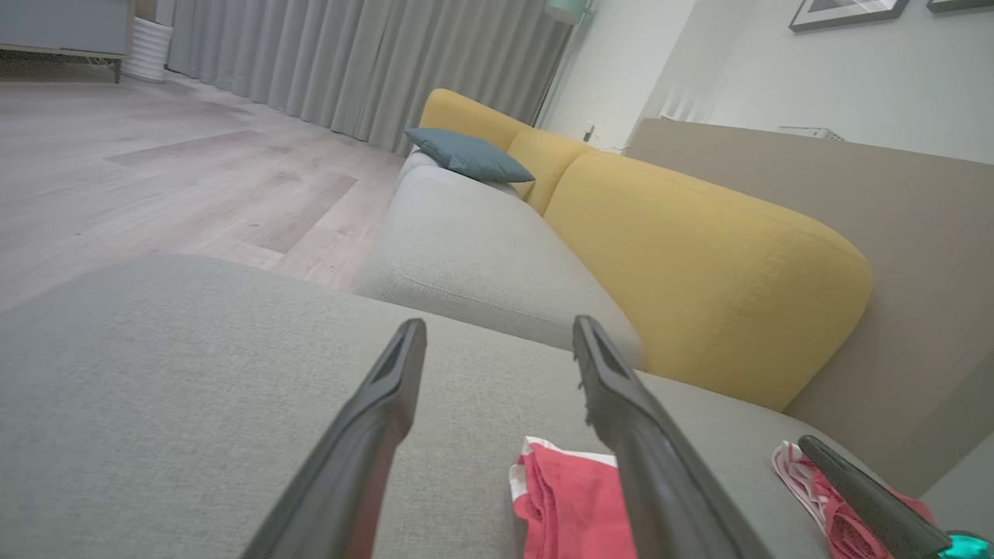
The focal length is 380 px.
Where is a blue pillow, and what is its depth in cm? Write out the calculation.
Location: (469, 156)
Opposite edges: (404, 131), (533, 180)
Size in pixels = √((533 - 404)² + (180 - 131)²) = 138 px
Physical size ≈ 65.2 cm
Depth = focal length × physical size / size in pixels = 380 × 65.2 / 138 = 179.5 cm
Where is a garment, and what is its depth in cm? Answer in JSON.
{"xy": [571, 505], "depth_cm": 22.4}
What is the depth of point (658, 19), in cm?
186.7
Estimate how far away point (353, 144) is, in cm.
312.7
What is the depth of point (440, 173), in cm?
138.8
